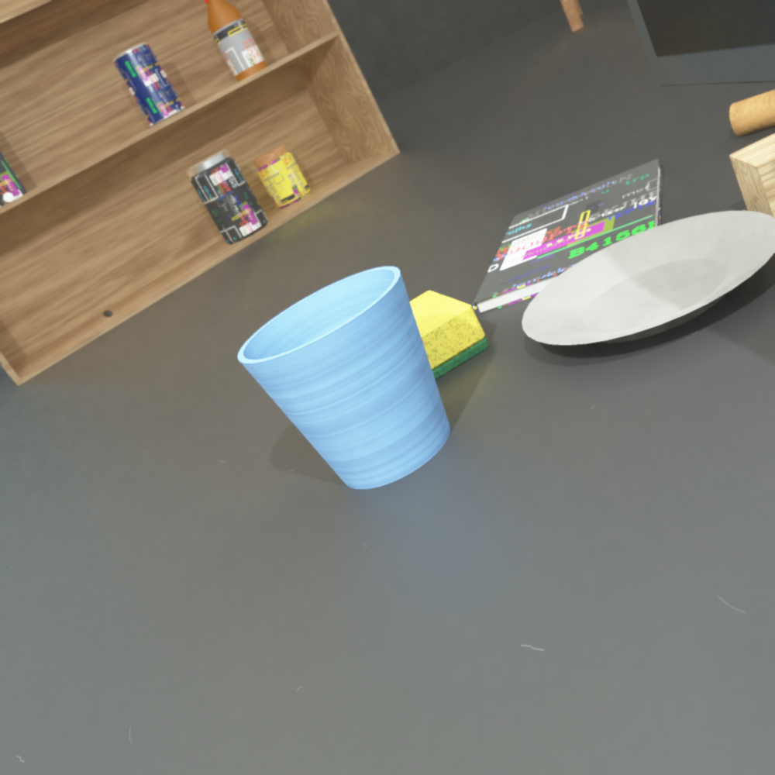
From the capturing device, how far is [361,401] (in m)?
0.390

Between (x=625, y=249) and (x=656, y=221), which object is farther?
(x=656, y=221)

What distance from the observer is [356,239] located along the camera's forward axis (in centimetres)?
101.6

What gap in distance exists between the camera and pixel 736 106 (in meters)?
0.623

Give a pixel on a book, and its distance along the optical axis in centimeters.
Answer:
(570, 234), 59.5 centimeters

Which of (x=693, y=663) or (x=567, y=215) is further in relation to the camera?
(x=567, y=215)

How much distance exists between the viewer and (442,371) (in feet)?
1.648

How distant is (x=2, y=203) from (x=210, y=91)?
482mm

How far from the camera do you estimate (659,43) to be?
29.2 centimetres

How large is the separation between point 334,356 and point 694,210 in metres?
0.300

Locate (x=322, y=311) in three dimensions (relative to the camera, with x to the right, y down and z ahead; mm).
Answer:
(-36, -42, 456)

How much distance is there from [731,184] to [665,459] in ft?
1.019

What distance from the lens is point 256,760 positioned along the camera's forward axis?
284 mm

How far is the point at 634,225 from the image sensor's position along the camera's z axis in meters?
0.545

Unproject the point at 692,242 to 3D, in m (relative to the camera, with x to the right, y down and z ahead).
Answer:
(0.174, -0.083, 0.474)

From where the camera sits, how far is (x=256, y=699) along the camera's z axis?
31.4 cm

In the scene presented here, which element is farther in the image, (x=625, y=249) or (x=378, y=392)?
(x=625, y=249)

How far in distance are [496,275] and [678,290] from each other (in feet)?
0.567
